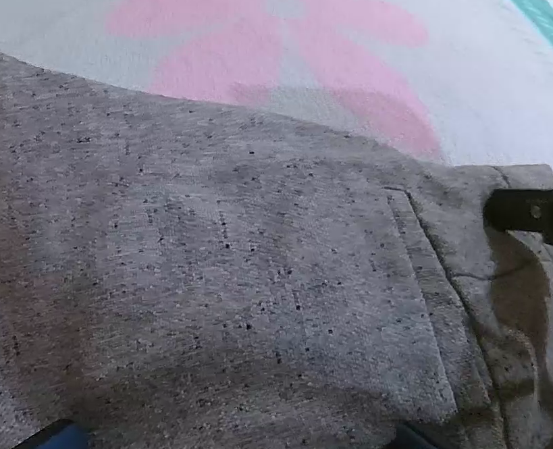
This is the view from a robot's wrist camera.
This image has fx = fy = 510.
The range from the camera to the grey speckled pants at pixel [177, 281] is 15 centimeters.
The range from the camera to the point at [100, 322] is 14 centimeters.
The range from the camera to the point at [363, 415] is 15 centimeters.
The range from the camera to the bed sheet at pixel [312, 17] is 32 centimeters.
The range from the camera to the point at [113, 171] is 17 centimeters.
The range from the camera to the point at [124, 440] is 13 centimeters.
